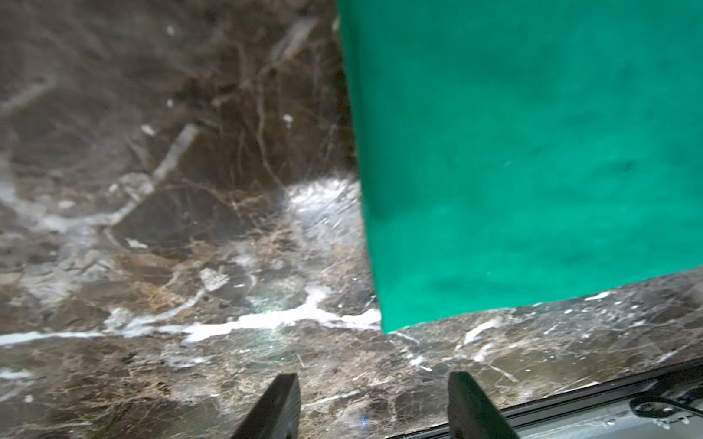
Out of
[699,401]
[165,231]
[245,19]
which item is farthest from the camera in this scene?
[699,401]

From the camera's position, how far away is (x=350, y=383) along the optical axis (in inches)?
6.71

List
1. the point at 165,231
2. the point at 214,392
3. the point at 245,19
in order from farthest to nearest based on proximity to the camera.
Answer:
the point at 214,392
the point at 165,231
the point at 245,19

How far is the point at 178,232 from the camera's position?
0.099 meters

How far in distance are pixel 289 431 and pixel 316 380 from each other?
0.082 meters

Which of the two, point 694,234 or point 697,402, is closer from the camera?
point 694,234

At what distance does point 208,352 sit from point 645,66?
0.609 feet

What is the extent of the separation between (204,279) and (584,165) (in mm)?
138

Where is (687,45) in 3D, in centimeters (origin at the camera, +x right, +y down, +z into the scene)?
(9.4, -4.6, 7.5)

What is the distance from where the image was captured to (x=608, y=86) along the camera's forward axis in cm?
7.9

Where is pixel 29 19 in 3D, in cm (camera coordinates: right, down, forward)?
(-6.6, -3.9, 6.6)

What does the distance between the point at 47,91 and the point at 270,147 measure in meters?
0.050

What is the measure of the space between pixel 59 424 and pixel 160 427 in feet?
0.139

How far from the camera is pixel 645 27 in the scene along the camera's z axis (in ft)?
0.236

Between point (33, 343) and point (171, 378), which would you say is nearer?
point (33, 343)

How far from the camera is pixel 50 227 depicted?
92mm

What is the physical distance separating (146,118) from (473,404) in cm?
10.9

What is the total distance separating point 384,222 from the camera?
0.101 m

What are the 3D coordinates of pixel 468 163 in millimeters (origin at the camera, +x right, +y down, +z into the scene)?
(37, -16, 90)

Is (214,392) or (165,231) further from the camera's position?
(214,392)

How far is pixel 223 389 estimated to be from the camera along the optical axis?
0.154 meters

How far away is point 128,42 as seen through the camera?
7.0 centimetres

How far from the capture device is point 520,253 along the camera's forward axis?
113mm
